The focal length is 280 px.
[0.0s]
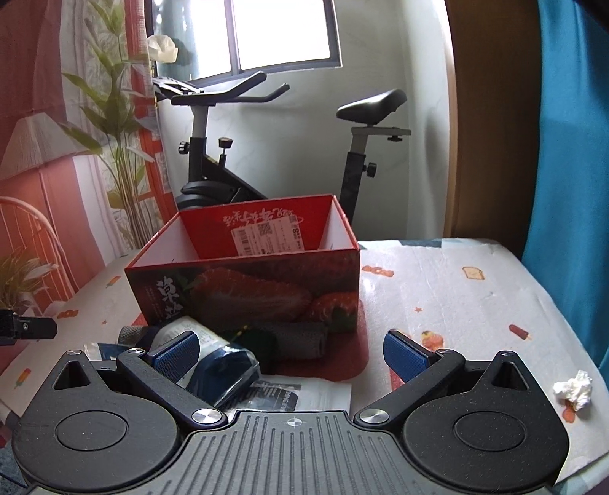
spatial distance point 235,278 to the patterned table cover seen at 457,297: 353mm
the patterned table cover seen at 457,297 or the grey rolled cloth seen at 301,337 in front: the grey rolled cloth
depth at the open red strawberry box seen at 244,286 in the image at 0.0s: 344mm
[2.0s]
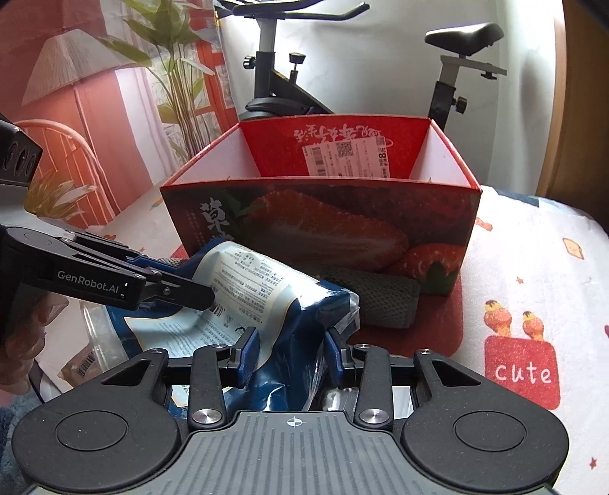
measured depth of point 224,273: 171mm
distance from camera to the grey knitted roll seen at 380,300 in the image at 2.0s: 240mm
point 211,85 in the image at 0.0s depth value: 1182mm
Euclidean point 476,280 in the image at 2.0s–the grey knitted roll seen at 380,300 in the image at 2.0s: 144mm
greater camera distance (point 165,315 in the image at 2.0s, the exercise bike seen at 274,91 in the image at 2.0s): the exercise bike seen at 274,91 in the image at 2.0s
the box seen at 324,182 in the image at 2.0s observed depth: 223mm
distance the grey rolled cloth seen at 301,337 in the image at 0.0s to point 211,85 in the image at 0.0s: 1370mm
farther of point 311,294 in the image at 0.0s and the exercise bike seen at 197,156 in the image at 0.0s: the exercise bike seen at 197,156 in the image at 0.0s
